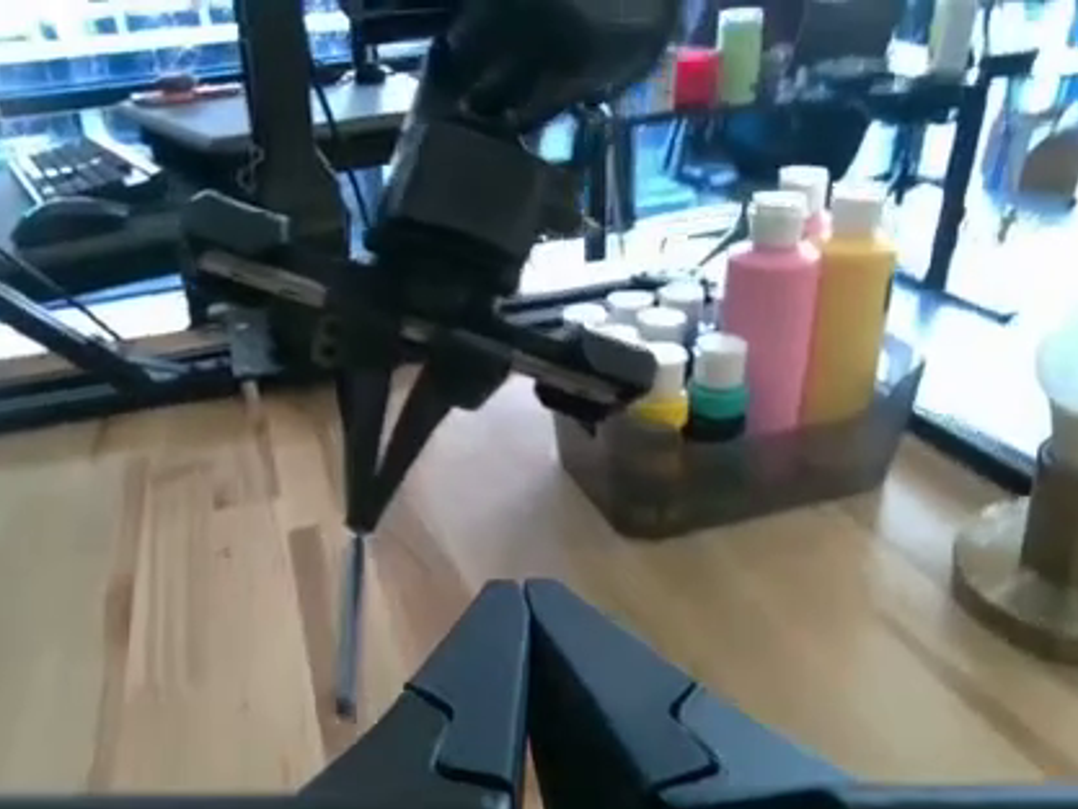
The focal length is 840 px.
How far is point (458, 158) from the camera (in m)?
0.273
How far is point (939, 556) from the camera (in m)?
0.439
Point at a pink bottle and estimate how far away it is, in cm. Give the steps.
Position in the image: (769, 301)
Opposite edges: (756, 433), (780, 191)
Apparent size = √((780 - 756)² + (433 - 191)²) = 243 px
Physical size ≈ 13.2 cm
Distance from the camera = focal length × physical size / apparent size = 840 × 13.2 / 243 = 45.6 cm
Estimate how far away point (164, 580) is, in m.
0.473
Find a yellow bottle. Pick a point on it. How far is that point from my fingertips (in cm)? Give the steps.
Where the fingertips would meet: pixel (537, 606), depth ≈ 10.9 cm
Yellow bottle: pixel (856, 272), depth ≈ 45.0 cm
Forward = object depth - fingertip depth = 45.0 - 10.9 = 34.1 cm
Right of the fingertips ≈ 20.6 cm
Down from the fingertips ≈ -12.2 cm
Distance = √(forward² + right² + down²) = √(34.1² + 20.6² + (-12.2)²) = 41.7 cm
